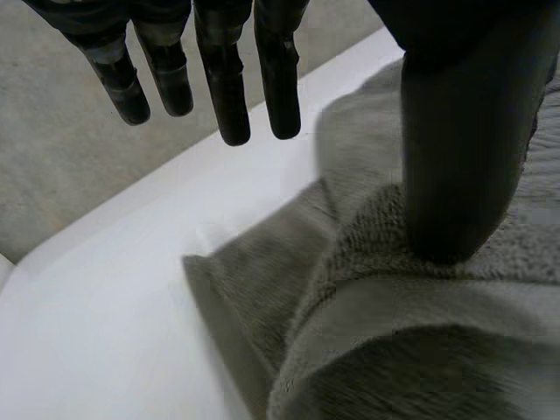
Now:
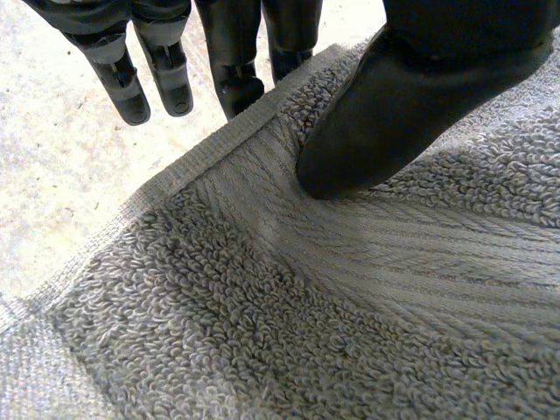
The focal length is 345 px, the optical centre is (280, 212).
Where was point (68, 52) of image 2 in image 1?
out of view
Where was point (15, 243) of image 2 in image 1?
[51, 85]
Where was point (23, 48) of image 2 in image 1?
out of view
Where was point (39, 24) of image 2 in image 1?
out of view
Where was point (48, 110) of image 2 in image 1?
out of view
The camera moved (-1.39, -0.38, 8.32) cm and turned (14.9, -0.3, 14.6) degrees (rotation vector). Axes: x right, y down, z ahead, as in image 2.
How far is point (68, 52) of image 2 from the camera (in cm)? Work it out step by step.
In image 1: out of view, so can't triangulate
Depth by eye ≈ 44.5 cm
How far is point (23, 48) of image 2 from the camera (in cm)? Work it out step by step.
In image 1: out of view, so can't triangulate
Depth by eye ≈ 42.4 cm
